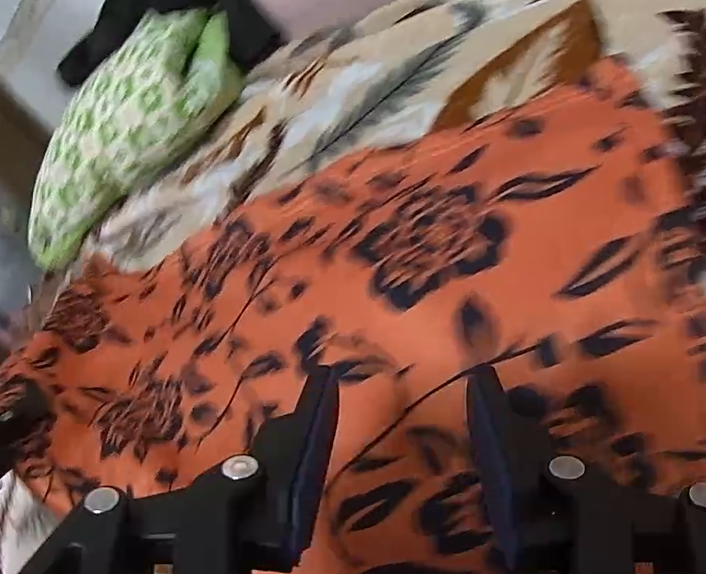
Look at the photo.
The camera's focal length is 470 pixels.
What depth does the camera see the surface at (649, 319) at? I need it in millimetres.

126

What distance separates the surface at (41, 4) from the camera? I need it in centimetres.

88.0

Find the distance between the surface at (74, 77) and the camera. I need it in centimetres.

65.6

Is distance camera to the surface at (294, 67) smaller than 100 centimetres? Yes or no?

Yes

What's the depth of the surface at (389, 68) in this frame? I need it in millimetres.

411

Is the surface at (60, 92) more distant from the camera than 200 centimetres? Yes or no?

No

